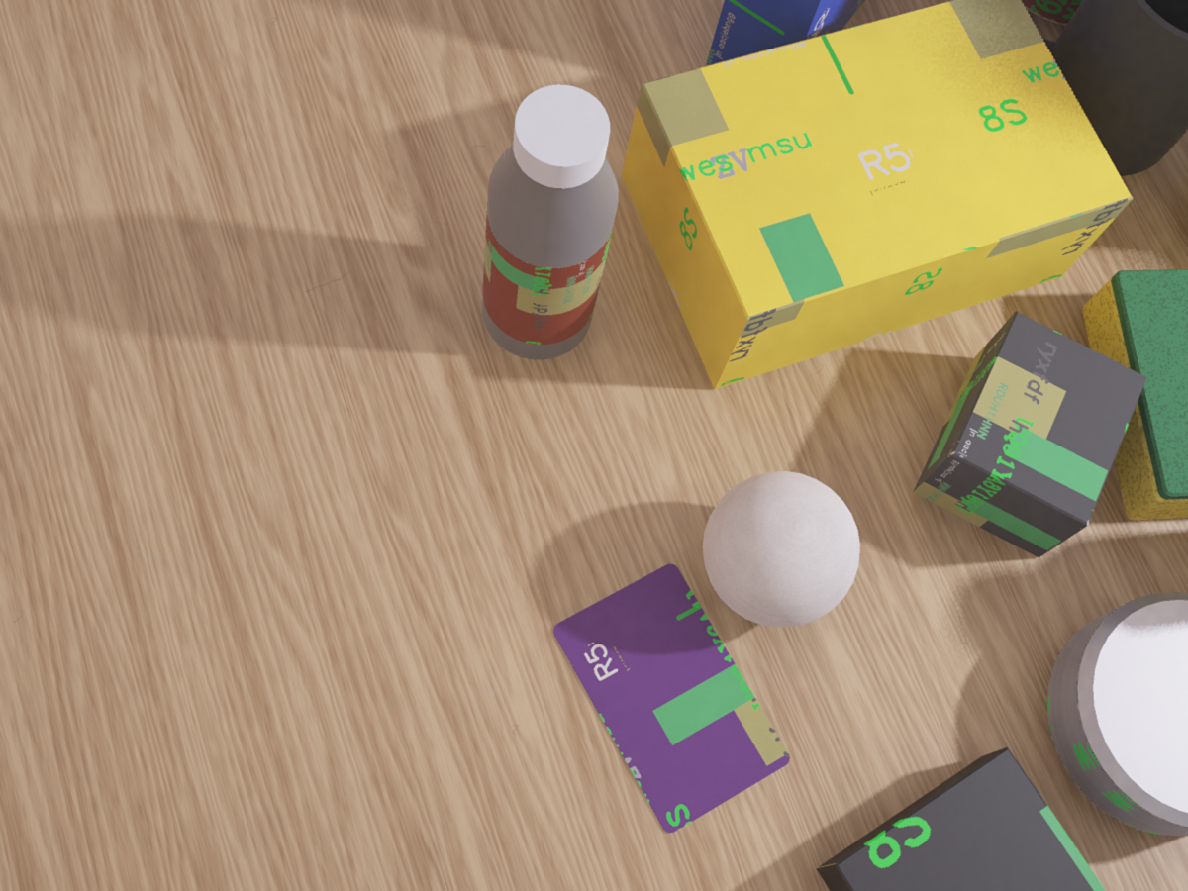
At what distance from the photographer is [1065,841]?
1.556 feet

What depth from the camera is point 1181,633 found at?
496mm

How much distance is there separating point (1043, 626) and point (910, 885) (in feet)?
0.40

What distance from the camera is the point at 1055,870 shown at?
47.0cm

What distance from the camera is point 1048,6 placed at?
2.027 ft

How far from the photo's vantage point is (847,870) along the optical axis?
0.46 meters

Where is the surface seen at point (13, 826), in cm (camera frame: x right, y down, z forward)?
(-19.8, 13.0, 46.7)

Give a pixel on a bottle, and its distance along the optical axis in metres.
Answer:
(548,225), 0.452 metres

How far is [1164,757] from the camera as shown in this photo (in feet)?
1.57

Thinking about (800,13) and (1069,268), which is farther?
(1069,268)

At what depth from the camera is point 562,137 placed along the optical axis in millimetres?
428

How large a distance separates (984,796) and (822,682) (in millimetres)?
70

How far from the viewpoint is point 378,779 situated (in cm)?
48.4

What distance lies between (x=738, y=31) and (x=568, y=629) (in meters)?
0.26

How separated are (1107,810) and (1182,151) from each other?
29.8 centimetres

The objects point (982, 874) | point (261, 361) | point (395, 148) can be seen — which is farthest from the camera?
point (395, 148)

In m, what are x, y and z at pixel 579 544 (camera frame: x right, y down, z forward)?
(-0.005, 0.038, 0.522)

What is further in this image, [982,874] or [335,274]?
[335,274]
